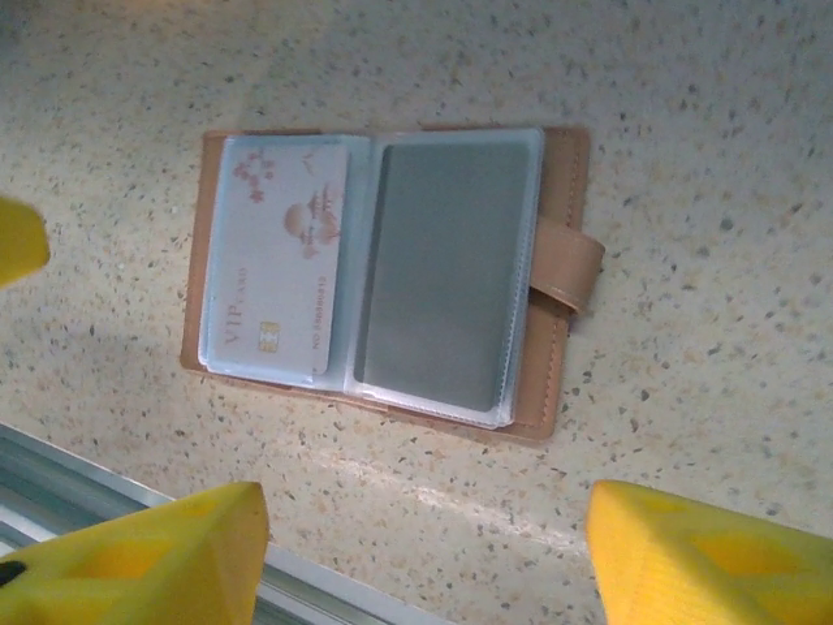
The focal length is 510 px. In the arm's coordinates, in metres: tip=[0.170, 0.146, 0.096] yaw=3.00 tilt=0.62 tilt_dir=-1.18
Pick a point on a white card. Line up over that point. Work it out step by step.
White card: pixel (273, 263)
Spot straight below the gripper: (509, 436)
Gap right in the picture ≈ -0.089 m
Gap up in the picture ≈ 0.063 m
Picture right, in the arm's axes = (cos(yaw), sin(yaw)) = (cos(3.00), sin(3.00)) = (-0.990, 0.141)
Picture up, in the arm's axes = (-sin(yaw), cos(yaw)) = (-0.141, -0.990)
Move = gap right · picture right + gap up · picture up = -0.089 · (-0.990, 0.141) + 0.063 · (-0.141, -0.990) = (0.079, -0.075) m
New position = tip + move = (0.170, 0.146) + (0.079, -0.075) = (0.249, 0.071) m
Distance to move = √(0.079² + (-0.075)²) = 0.109 m
Lined up already (within 0.02 m)? 0.109 ≥ 0.02, so no
